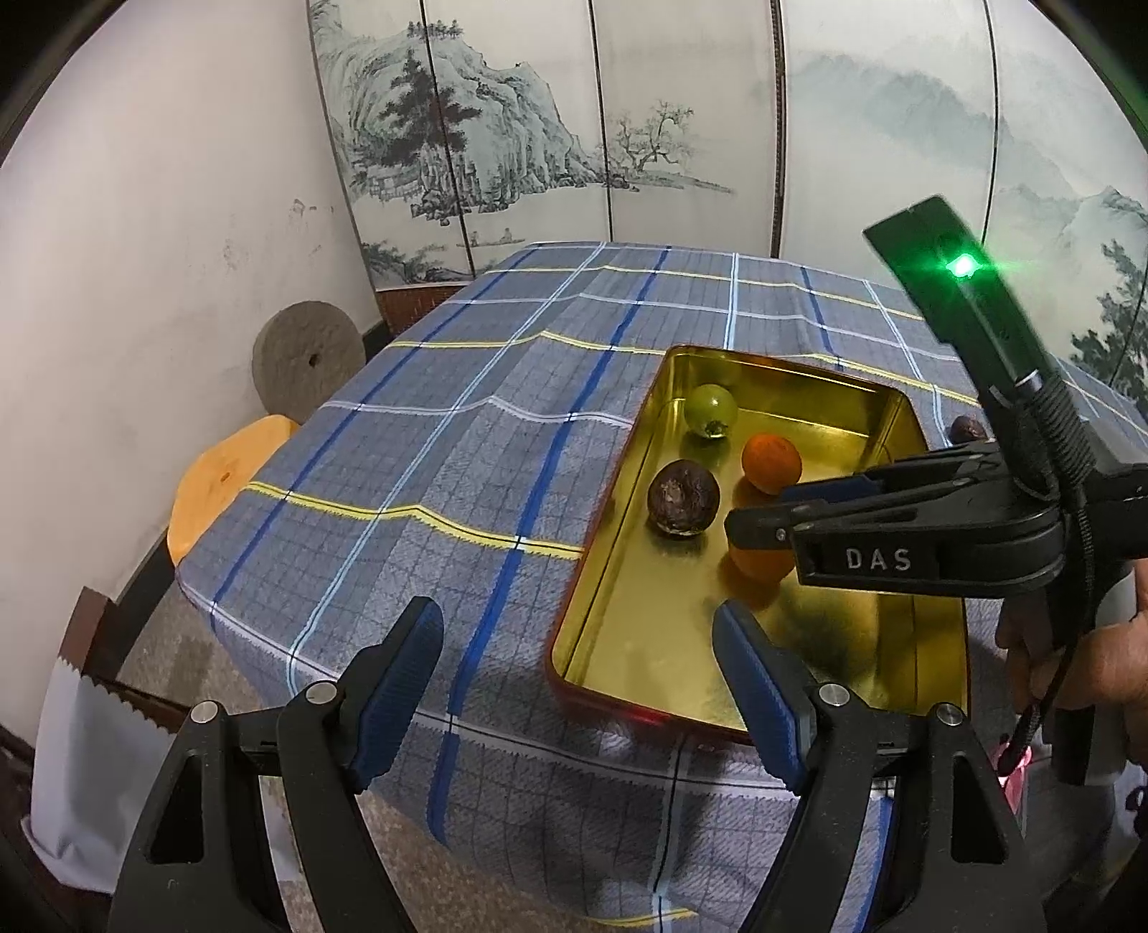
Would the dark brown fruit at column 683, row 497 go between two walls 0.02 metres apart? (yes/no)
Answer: no
